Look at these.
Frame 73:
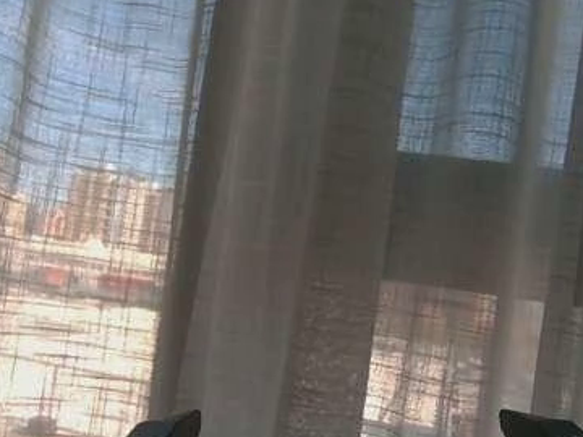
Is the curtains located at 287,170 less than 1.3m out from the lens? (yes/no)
No

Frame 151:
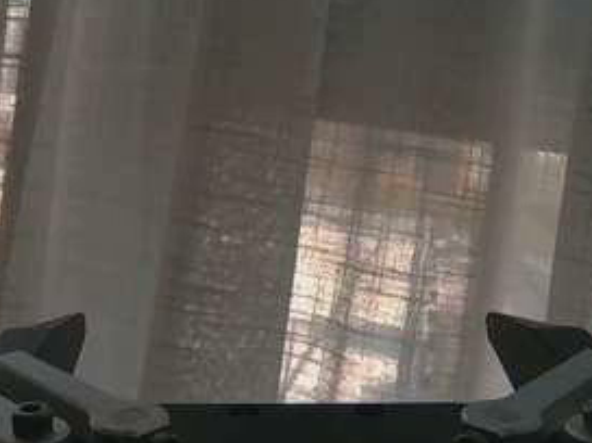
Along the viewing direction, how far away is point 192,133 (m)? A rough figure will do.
2.3

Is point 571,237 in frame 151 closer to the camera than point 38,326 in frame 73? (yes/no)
Yes

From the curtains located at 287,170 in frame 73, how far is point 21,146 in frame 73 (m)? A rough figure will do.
1.4

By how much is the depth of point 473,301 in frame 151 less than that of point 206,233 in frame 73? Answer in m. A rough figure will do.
0.7

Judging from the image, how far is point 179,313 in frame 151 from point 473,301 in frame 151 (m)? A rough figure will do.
0.8

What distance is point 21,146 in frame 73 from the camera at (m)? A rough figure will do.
3.2

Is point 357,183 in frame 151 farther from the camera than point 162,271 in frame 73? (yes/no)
No

